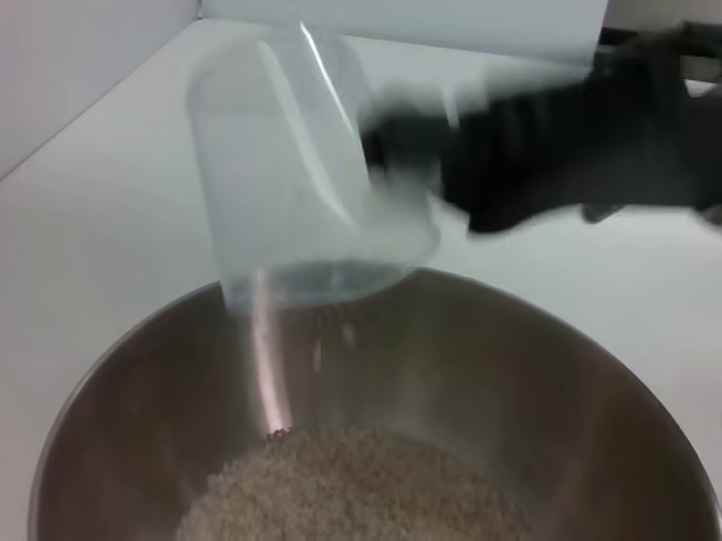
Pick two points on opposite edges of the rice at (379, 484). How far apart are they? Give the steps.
Physical span ≈ 12.5 cm
Opposite edges: (209, 484), (490, 484)
Span in the image = 490 - 209 = 281 px
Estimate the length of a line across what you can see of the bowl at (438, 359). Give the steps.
Physical span ≈ 22.1 cm
Opposite edges: (66, 405), (660, 405)
Span in the image = 660 - 66 = 594 px
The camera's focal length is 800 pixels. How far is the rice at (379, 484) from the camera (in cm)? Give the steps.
Distance = focal length * physical span / span in the image = 800 * 12.5 / 281 = 35.6 cm
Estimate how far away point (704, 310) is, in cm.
46.6
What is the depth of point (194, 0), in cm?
82.9
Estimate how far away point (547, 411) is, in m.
0.348
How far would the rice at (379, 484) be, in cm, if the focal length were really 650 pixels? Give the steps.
Distance = focal length * physical span / span in the image = 650 * 12.5 / 281 = 28.9 cm
